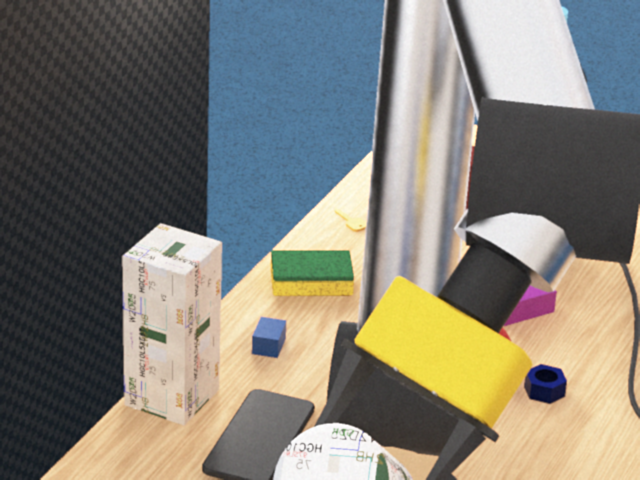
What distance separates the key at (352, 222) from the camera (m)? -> 2.32 meters
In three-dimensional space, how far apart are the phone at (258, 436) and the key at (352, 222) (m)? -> 0.44 meters
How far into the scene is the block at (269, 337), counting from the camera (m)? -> 2.07 meters
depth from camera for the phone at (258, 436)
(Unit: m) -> 1.95 meters
